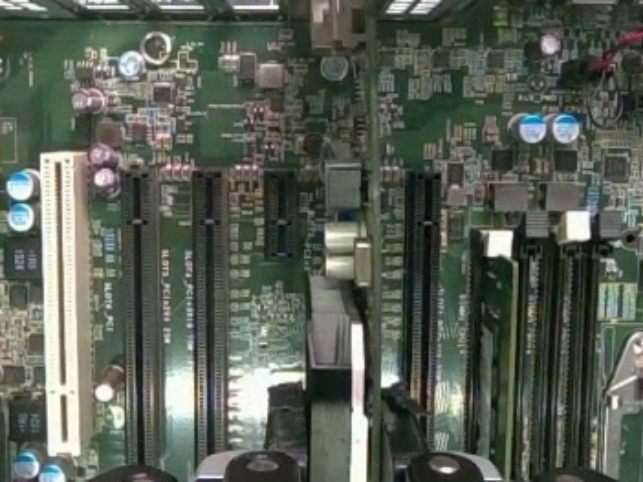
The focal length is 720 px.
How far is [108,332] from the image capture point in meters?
0.215

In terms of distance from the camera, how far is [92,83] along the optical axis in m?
0.205

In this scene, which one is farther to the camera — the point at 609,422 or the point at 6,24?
the point at 609,422

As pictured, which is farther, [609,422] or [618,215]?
[609,422]

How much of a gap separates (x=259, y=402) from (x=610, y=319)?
10.8 centimetres

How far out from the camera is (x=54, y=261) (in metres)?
0.202

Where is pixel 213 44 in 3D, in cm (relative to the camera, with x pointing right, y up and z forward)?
(-3.1, 5.7, 20.4)

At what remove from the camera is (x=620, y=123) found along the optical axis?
21.0cm

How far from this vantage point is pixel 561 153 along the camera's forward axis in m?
0.211

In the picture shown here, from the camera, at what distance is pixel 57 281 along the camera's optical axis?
20.2 centimetres

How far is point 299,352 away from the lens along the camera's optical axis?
0.716ft

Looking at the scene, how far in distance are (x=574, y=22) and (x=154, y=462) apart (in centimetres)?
17.9

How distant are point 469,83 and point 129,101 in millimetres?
99

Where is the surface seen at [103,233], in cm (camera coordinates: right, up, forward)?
(-6.4, 0.2, 21.1)

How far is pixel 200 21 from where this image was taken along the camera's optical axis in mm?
205

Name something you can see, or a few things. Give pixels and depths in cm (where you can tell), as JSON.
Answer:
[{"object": "motherboard", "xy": [638, 156], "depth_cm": 21.2}, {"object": "gpu", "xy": [336, 360]}]

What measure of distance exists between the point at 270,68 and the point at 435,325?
8.9 centimetres
